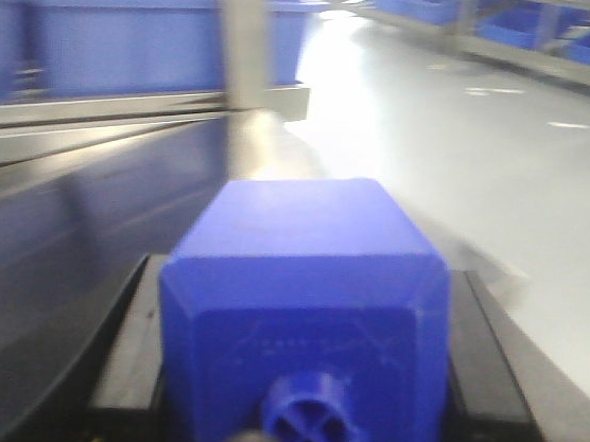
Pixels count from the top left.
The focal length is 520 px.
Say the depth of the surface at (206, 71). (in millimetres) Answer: about 792 mm
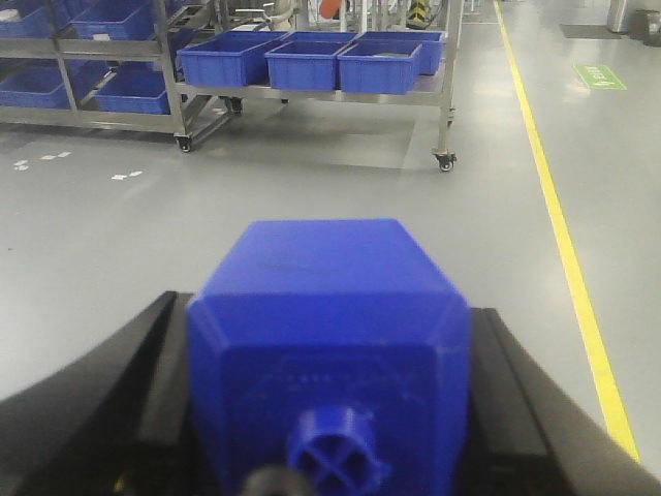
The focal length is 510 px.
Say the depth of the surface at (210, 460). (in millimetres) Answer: about 80 mm
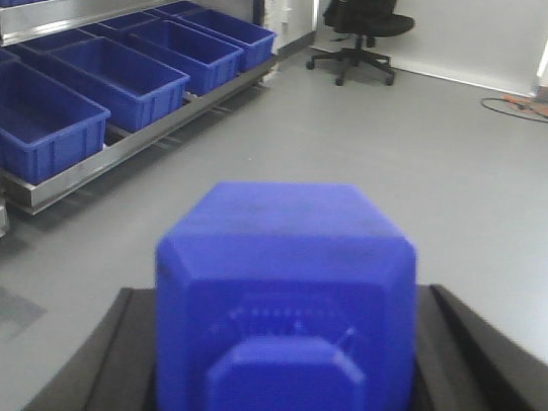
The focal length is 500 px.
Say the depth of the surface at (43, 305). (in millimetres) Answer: about 1449 mm
